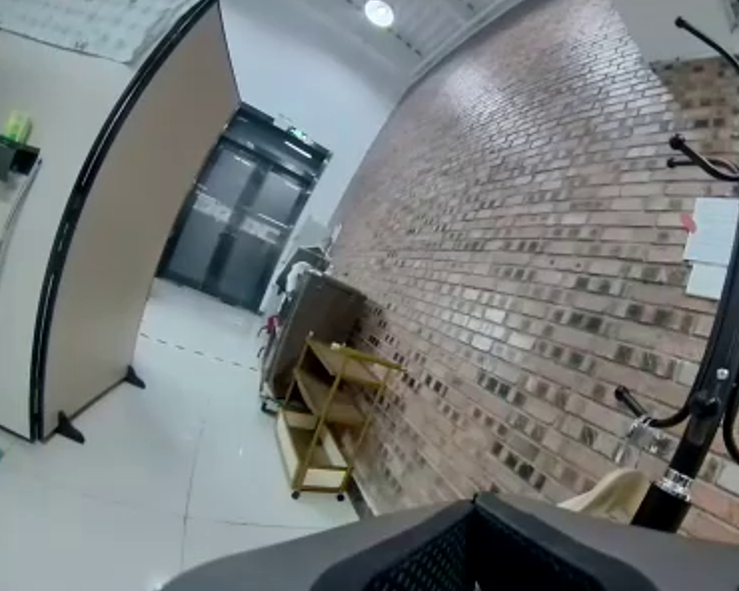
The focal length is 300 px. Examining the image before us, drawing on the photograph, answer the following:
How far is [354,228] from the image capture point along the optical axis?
3.289m

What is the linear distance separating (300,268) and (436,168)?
119.0 cm

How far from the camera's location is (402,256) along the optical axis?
193.6 cm

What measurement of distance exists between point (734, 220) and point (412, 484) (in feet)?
4.463

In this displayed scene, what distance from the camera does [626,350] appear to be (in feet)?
1.780

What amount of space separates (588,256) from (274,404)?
6.214 feet

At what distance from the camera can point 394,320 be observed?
167.4cm

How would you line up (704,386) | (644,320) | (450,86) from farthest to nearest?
(450,86) → (644,320) → (704,386)

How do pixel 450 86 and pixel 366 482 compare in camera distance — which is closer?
pixel 366 482

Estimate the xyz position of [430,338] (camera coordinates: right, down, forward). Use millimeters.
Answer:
(264, 188, 1307)

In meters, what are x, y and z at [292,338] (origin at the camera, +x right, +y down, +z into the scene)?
(-0.458, 0.244, 1.826)

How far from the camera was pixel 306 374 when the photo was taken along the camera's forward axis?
5.724 feet

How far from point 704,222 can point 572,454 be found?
709 millimetres

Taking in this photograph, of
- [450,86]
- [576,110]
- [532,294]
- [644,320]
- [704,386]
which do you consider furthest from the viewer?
[450,86]

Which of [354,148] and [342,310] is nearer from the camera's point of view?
[342,310]

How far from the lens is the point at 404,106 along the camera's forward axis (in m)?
4.253

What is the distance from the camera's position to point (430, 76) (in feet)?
12.865

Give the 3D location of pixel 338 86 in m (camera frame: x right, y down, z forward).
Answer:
(-0.617, -3.132, 4.365)

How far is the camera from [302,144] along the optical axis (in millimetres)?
4443

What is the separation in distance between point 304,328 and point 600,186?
163.8 centimetres

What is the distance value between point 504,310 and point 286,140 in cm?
444.8

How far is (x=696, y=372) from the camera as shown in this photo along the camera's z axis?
37.2cm

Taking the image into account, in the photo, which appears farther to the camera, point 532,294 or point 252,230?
point 252,230
